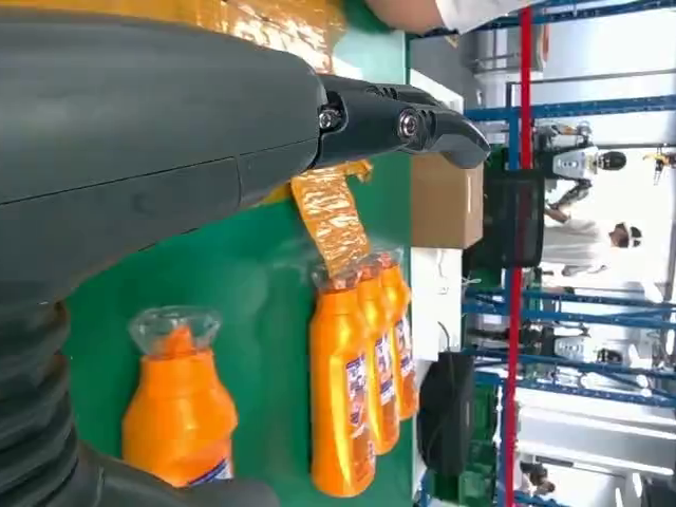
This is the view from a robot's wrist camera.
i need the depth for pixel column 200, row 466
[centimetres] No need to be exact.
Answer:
33 cm, roughly.
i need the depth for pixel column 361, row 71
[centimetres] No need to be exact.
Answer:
72 cm, roughly.
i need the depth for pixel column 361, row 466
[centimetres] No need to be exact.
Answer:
60 cm, roughly.
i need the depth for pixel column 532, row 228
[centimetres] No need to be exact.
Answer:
204 cm, roughly.
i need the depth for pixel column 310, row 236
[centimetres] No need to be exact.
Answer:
59 cm, roughly.
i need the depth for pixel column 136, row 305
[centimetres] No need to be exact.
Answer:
37 cm, roughly.
